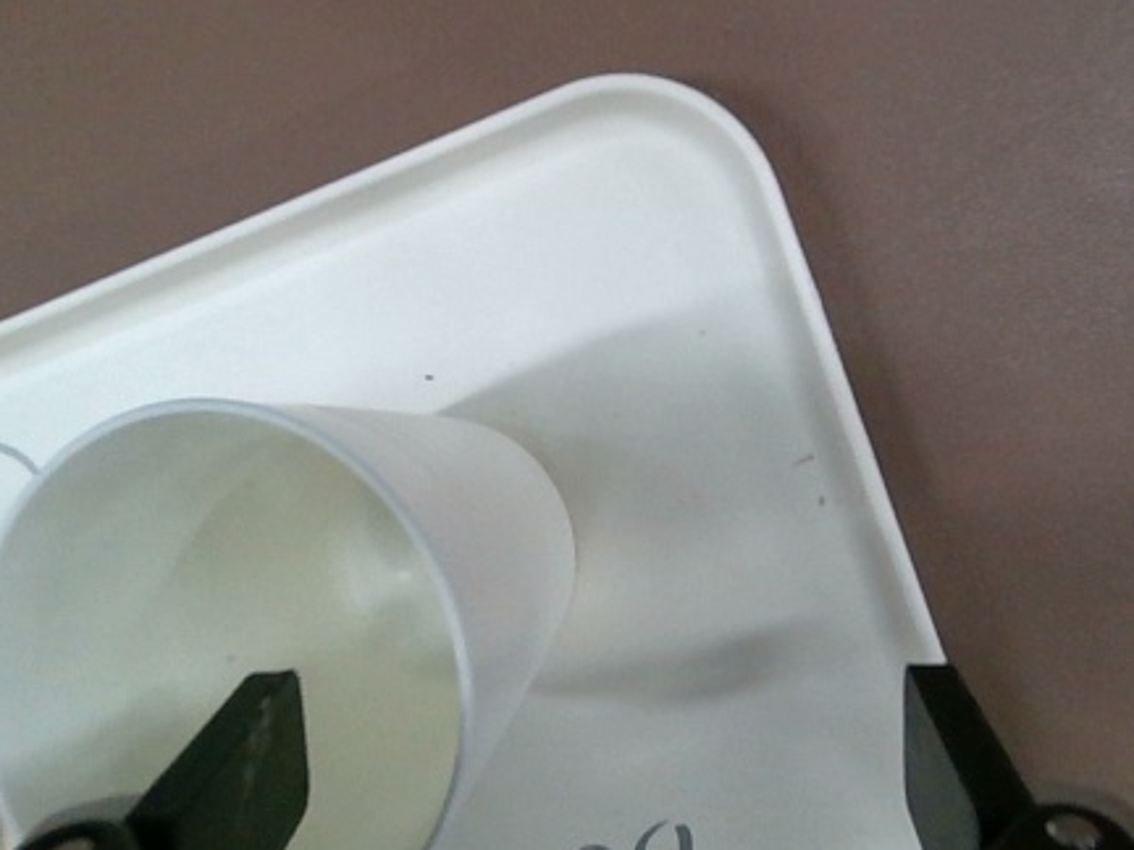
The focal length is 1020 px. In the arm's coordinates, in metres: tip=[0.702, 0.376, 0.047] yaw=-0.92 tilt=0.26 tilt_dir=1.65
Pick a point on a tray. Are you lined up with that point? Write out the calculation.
Tray: at (573, 276)
Going straight down, the gripper lands at: (664, 610)
Gap right in the picture ≈ -0.019 m
Gap up in the picture ≈ 0.068 m
Picture right, in the arm's axes = (cos(yaw), sin(yaw)) = (cos(-0.92), sin(-0.92)) = (0.606, -0.796)
Picture up, in the arm's axes = (-sin(yaw), cos(yaw)) = (0.796, 0.606)
Move = gap right × picture right + gap up × picture up = -0.019 × (0.606, -0.796) + 0.068 × (0.796, 0.606) = (0.043, 0.056) m
New position = tip + move = (0.702, 0.376) + (0.043, 0.056) = (0.745, 0.432) m
Length of the move = √(0.043² + 0.056²) = 0.071 m
Lined up (within 0.02 m)? 0.071 ≥ 0.02, so no
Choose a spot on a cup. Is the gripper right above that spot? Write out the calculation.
Cup: at (211, 544)
Going straight down, the gripper lands at: (664, 610)
Gap right in the picture ≈ -0.075 m
Gap up in the picture ≈ 0.018 m
Picture right, in the arm's axes = (cos(yaw), sin(yaw)) = (cos(-0.92), sin(-0.92)) = (0.606, -0.796)
Picture up, in the arm's axes = (-sin(yaw), cos(yaw)) = (0.796, 0.606)
Move = gap right × picture right + gap up × picture up = -0.075 × (0.606, -0.796) + 0.018 × (0.796, 0.606) = (-0.031, 0.071) m
New position = tip + move = (0.702, 0.376) + (-0.031, 0.071) = (0.671, 0.447) m
Length of the move = √((-0.031)² + 0.071²) = 0.077 m
Lined up (within 0.02 m)? 0.077 ≥ 0.02, so no
